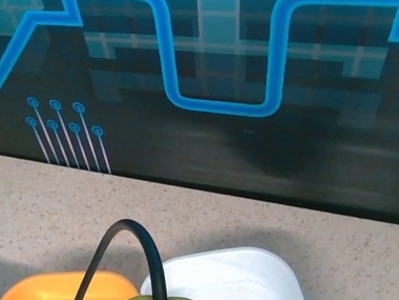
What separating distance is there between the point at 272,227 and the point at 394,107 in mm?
207

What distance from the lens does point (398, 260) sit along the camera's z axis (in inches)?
19.69

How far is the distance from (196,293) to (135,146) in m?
0.214

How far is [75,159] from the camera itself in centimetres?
62.6

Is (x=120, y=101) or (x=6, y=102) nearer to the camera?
(x=120, y=101)

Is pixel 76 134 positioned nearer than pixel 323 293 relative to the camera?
No

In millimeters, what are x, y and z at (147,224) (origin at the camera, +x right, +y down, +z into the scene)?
(-72, 102, 554)

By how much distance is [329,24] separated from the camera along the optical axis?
38.6cm

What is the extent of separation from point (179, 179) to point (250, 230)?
0.411 feet

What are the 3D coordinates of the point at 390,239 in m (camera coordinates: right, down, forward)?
(0.233, 0.110, 0.521)

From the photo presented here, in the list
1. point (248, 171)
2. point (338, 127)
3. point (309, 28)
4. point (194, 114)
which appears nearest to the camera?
point (309, 28)

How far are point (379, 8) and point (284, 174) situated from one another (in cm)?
22.9

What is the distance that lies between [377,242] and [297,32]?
282mm

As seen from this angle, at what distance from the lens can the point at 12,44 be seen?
0.493 meters

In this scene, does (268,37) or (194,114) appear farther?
(194,114)

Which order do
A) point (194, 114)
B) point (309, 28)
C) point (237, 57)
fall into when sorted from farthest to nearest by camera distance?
1. point (194, 114)
2. point (237, 57)
3. point (309, 28)

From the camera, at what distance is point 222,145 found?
20.73 inches

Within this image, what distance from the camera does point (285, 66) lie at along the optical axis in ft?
1.398

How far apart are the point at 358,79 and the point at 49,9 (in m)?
0.332

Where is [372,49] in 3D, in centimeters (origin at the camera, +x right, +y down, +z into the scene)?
(15.5, -9.1, 39.2)

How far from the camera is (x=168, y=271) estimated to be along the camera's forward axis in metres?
0.443

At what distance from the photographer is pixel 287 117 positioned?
471 millimetres

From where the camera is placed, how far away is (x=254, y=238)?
1.741ft
